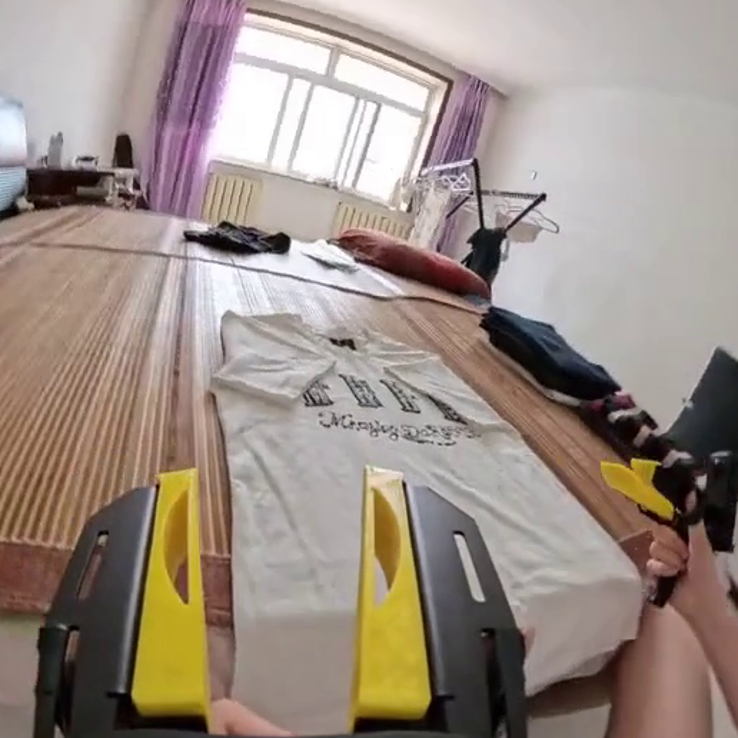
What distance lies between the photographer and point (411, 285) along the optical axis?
6.105 ft

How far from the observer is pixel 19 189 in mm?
1706

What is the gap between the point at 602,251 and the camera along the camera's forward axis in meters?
3.31

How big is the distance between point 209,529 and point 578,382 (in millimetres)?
1173

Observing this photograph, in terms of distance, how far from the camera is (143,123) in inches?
141.05

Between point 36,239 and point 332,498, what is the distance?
4.867 ft

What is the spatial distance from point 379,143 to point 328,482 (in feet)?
16.34

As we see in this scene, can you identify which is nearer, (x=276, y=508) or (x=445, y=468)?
(x=276, y=508)

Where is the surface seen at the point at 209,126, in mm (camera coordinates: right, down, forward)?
(-1504, -2675, 3795)

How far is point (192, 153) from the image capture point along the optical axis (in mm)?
3837

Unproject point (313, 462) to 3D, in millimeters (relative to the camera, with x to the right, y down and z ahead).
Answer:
(-74, 127, 542)

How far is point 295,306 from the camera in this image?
1.15 metres

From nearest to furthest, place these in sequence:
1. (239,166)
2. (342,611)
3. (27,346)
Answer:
(342,611) < (27,346) < (239,166)

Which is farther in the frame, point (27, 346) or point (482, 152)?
point (482, 152)

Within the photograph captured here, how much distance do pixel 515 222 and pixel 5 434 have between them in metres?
3.65

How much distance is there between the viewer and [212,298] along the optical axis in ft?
3.35

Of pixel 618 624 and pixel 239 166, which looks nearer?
pixel 618 624

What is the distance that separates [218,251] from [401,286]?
2.482 ft

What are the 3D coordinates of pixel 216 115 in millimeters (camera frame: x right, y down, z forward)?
(-1421, -2801, 3785)

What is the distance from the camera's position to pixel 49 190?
199.1 cm

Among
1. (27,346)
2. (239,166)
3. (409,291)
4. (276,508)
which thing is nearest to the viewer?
(276,508)

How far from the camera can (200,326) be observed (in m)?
0.84

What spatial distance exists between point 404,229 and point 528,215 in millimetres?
1770
